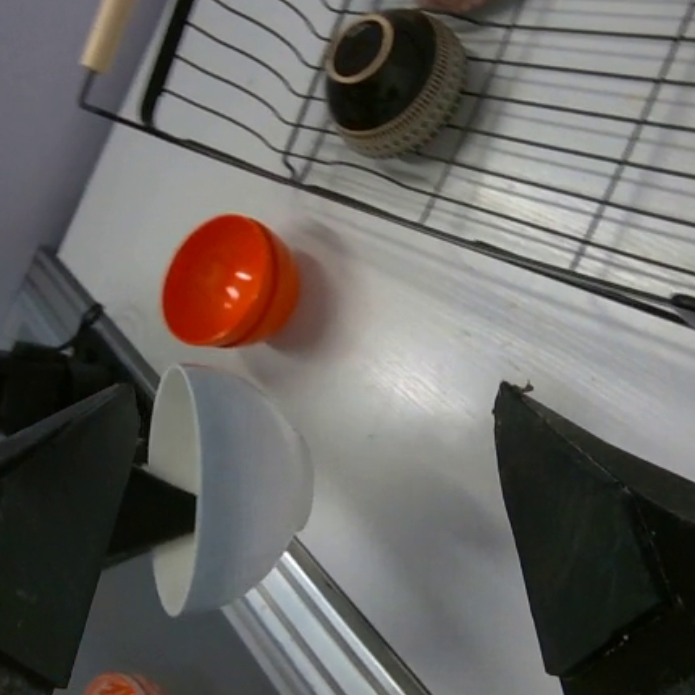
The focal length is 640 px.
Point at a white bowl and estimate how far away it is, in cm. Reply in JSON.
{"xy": [223, 445], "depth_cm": 28.0}
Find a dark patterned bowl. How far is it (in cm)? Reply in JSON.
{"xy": [396, 62], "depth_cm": 42.8}
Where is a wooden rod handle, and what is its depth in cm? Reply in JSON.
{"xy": [113, 25], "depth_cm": 44.5}
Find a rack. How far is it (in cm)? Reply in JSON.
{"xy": [626, 154], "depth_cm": 39.6}
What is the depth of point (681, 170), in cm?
37.5
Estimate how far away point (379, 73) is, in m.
0.430
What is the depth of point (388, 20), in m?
0.434
